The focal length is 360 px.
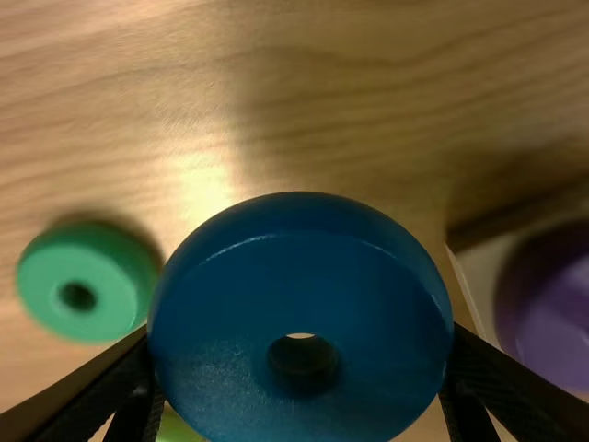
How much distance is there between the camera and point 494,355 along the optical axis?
68 mm

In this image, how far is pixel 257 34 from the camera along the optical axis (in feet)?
0.424

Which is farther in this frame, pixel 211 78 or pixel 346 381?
pixel 211 78

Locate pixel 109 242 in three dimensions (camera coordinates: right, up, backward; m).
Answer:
(-0.079, -0.010, -0.150)

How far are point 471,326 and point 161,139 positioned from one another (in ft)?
0.573

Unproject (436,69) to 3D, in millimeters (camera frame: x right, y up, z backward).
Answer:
(52, 56, -135)

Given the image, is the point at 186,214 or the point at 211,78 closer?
the point at 211,78

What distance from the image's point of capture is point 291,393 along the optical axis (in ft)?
0.251

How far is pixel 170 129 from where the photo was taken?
0.143 metres

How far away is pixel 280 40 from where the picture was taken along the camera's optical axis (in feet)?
0.427

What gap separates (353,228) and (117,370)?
0.164 feet

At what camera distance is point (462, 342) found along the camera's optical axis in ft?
0.238

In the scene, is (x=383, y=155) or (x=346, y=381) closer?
(x=346, y=381)

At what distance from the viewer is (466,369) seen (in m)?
0.066

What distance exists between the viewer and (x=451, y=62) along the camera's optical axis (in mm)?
134

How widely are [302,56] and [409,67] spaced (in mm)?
40

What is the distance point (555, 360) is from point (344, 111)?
127 mm
